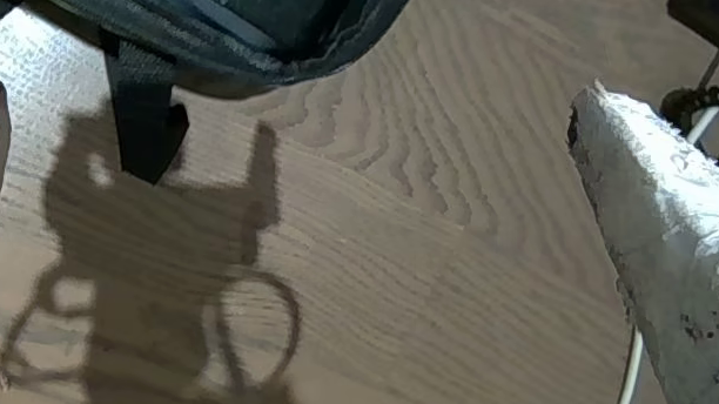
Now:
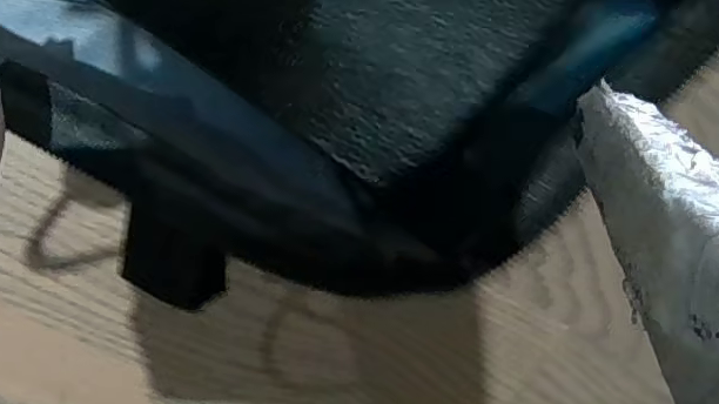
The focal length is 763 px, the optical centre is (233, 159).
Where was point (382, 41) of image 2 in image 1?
out of view
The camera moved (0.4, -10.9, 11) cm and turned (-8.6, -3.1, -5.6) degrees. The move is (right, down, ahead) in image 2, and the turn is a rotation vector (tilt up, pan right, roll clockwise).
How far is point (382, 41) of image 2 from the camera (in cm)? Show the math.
Same point in image 1: out of view, so can't triangulate
Depth ≈ 20.1 cm
